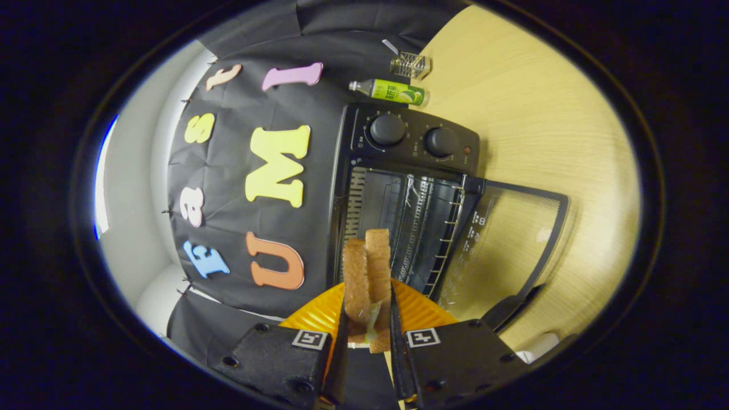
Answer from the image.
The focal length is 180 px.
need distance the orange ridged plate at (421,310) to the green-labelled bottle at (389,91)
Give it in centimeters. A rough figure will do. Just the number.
46
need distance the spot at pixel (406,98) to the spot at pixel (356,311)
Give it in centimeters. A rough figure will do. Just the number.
47
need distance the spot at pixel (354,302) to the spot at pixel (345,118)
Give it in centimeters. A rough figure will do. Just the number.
18
